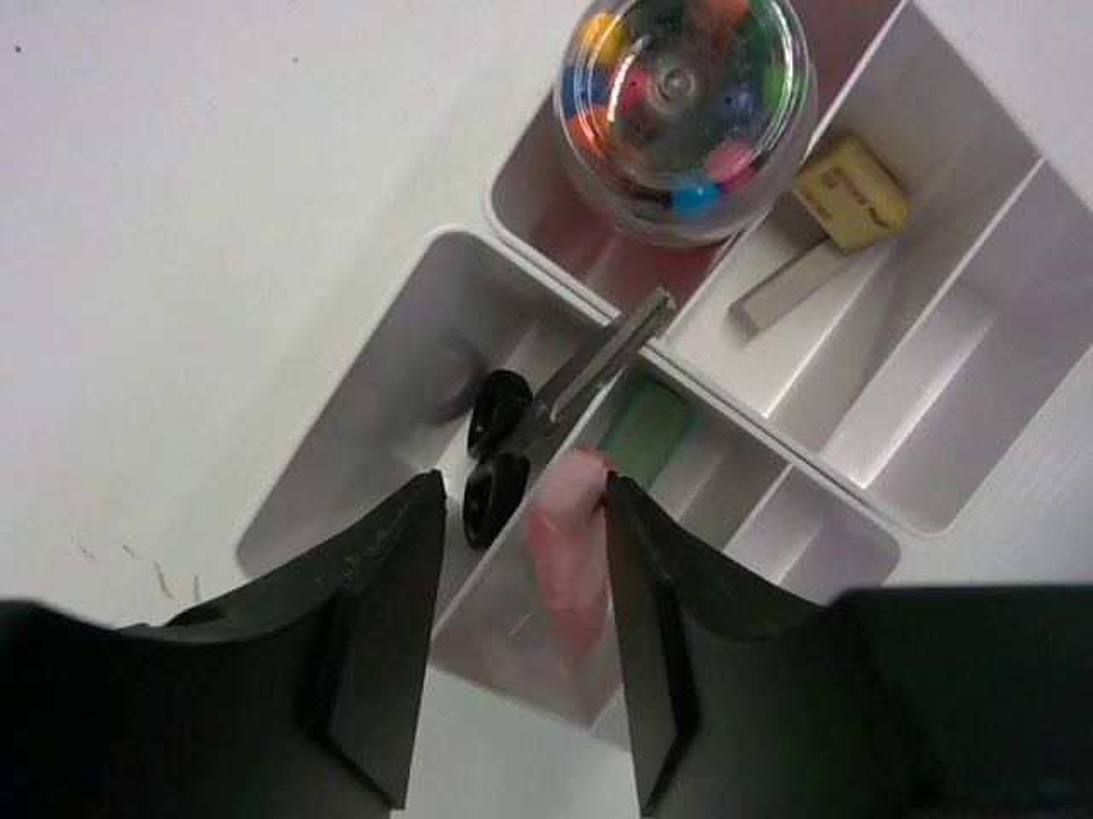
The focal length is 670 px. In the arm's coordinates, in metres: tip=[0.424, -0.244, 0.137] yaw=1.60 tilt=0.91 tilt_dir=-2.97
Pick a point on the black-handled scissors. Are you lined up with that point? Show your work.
Black-handled scissors: at (499, 413)
Going straight down, the gripper lands at: (529, 490)
Offset right in the image ≈ -0.027 m
Offset up in the image ≈ 0.020 m
Image right, in the arm's axes = (cos(yaw), sin(yaw)) = (cos(1.60), sin(1.60)) = (-0.029, 1.000)
Image up, in the arm's axes = (-sin(yaw), cos(yaw)) = (-1.000, -0.029)
Move = offset right * image right + offset up * image up = -0.027 * (-0.029, 1.000) + 0.020 * (-1.000, -0.029) = (-0.019, -0.028) m
New position = tip + move = (0.424, -0.244) + (-0.019, -0.028) = (0.405, -0.272) m
Length of the move = sqrt((-0.019)^2 + (-0.028)^2) = 0.034 m
Lined up (within 0.02 m)? 0.034 >= 0.02, so no
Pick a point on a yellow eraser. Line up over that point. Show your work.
Yellow eraser: at (844, 186)
Going straight down, the gripper lands at: (529, 490)
Offset right in the image ≈ 0.088 m
Offset up in the image ≈ 0.088 m
Image right, in the arm's axes = (cos(yaw), sin(yaw)) = (cos(1.60), sin(1.60)) = (-0.029, 1.000)
Image up, in the arm's axes = (-sin(yaw), cos(yaw)) = (-1.000, -0.029)
Move = offset right * image right + offset up * image up = 0.088 * (-0.029, 1.000) + 0.088 * (-1.000, -0.029) = (-0.091, 0.085) m
New position = tip + move = (0.424, -0.244) + (-0.091, 0.085) = (0.333, -0.159) m
Length of the move = sqrt((-0.091)^2 + 0.085^2) = 0.125 m
Lined up already (within 0.02 m)? 0.125 >= 0.02, so no
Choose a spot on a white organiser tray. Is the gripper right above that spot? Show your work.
White organiser tray: at (946, 350)
Going straight down, the gripper lands at: (529, 490)
Offset right in the image ≈ 0.136 m
Offset up in the image ≈ 0.042 m
Image right, in the arm's axes = (cos(yaw), sin(yaw)) = (cos(1.60), sin(1.60)) = (-0.029, 1.000)
Image up, in the arm's axes = (-sin(yaw), cos(yaw)) = (-1.000, -0.029)
Move = offset right * image right + offset up * image up = 0.136 * (-0.029, 1.000) + 0.042 * (-1.000, -0.029) = (-0.046, 0.135) m
New position = tip + move = (0.424, -0.244) + (-0.046, 0.135) = (0.378, -0.109) m
Length of the move = sqrt((-0.046)^2 + 0.135^2) = 0.143 m
Lined up (within 0.02 m)? 0.143 >= 0.02, so no
